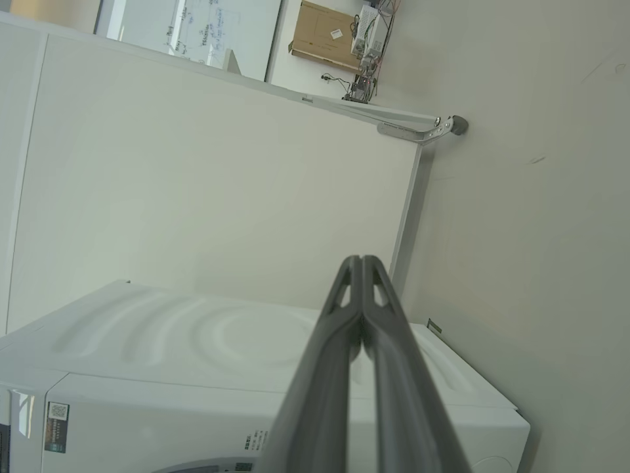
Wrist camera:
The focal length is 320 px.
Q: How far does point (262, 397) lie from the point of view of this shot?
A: 43.6 centimetres from the camera.
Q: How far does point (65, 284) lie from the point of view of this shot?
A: 99.9 centimetres from the camera.
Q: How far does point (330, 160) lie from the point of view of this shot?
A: 104.3 centimetres from the camera.
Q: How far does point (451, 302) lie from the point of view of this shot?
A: 79.9 centimetres from the camera.
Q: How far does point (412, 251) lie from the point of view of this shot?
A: 111.7 centimetres from the camera.
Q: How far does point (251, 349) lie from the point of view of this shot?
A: 56.3 centimetres from the camera.
